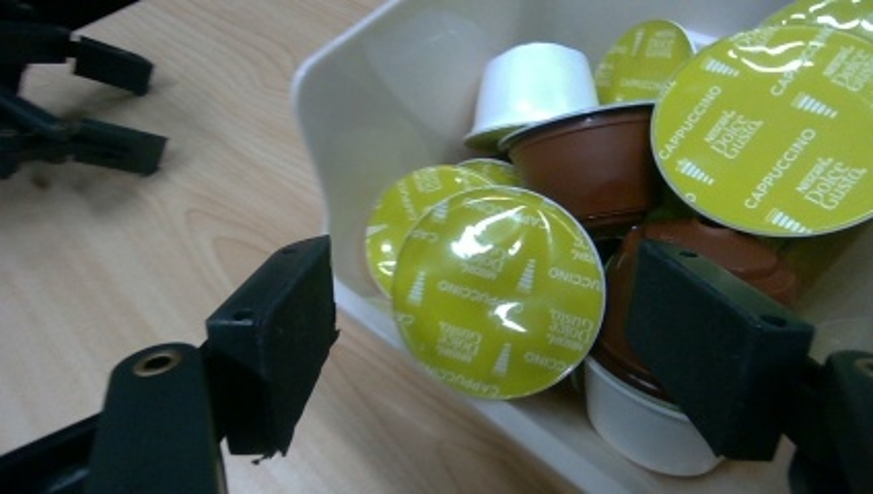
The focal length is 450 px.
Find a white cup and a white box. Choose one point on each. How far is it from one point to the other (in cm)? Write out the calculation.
White cup: at (538, 87), depth ~ 14.3 cm
White box: at (383, 89), depth ~ 13.4 cm
Offset across the image ~ 4.9 cm
Depth offset = 14.3 - 13.4 = 0.9 cm
Distance = sqrt(offset across the image**2 + depth offset**2) = sqrt(4.9**2 + 0.9**2) = 5.0 cm
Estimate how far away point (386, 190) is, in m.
0.16
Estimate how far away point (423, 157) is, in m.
0.16
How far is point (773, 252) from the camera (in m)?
0.10
